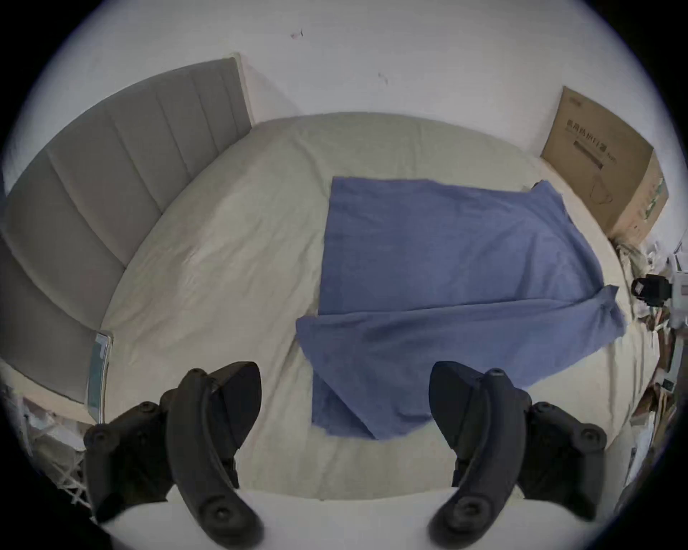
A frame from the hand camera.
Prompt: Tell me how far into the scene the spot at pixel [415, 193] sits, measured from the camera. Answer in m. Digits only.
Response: 0.321

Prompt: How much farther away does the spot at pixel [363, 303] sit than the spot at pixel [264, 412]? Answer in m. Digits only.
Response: 0.060

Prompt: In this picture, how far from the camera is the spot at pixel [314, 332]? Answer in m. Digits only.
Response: 0.197

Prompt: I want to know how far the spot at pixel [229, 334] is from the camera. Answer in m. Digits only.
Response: 0.197

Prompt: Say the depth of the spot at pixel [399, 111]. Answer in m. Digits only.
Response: 0.662

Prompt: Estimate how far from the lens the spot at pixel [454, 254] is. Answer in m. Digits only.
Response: 0.248

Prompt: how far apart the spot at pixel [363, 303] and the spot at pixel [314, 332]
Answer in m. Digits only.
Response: 0.060

